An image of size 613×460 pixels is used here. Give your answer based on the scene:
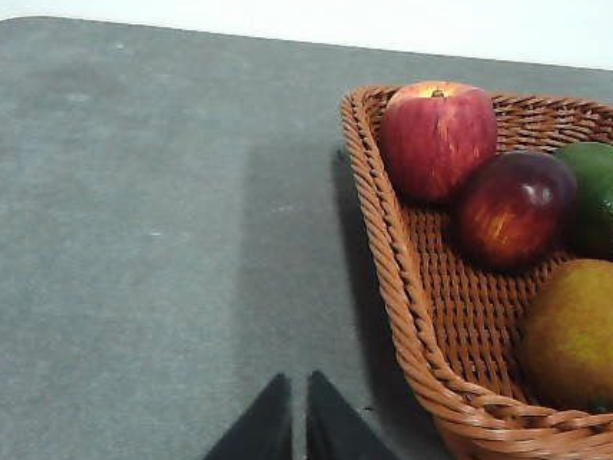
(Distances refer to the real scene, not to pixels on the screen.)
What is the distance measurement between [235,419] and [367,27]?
0.547 m

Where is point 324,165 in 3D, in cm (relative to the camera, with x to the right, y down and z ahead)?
(1.3, -4.6, 46.6)

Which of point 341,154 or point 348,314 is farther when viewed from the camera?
point 341,154

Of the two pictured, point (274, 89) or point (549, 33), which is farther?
point (549, 33)

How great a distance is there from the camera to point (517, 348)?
0.293m

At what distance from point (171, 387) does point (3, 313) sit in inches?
3.62

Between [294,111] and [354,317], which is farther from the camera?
[294,111]

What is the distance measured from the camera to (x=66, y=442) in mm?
244

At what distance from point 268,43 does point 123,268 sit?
42.4 centimetres

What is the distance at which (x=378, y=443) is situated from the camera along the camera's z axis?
93 millimetres

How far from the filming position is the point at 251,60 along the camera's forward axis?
641mm

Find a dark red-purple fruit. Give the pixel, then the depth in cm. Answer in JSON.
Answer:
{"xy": [514, 205], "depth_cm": 32.5}

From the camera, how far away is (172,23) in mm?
700

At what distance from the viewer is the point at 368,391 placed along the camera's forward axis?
28.3 centimetres

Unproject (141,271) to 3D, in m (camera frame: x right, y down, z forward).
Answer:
(-0.086, 0.022, 0.338)

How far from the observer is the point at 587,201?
352mm

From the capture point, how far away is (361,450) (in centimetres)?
9.1

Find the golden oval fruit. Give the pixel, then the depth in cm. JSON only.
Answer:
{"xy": [599, 334], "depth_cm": 25.1}

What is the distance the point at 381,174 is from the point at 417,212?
8.2 cm

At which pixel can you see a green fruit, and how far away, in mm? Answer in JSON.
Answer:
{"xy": [607, 197], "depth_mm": 347}

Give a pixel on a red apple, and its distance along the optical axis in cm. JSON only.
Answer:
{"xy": [438, 138], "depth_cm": 36.7}

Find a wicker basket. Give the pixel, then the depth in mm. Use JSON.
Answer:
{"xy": [391, 250], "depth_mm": 271}
